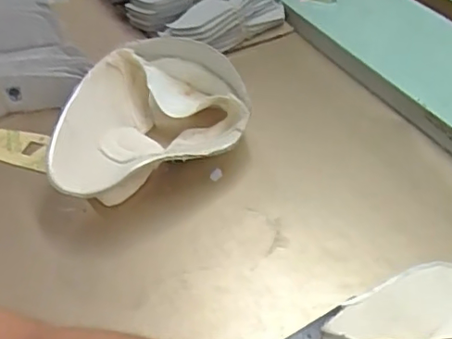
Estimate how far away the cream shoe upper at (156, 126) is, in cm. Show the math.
Opposite edges: (47, 173), (241, 77)
Actual span ≈ 24.5 cm
Span in pixels = √((241 - 47)² + (173 - 77)²) = 216 px
Focal length ≈ 560 px
Distance = focal length × actual span / span in pixels = 560 × 24.5 / 216 = 63.5 cm
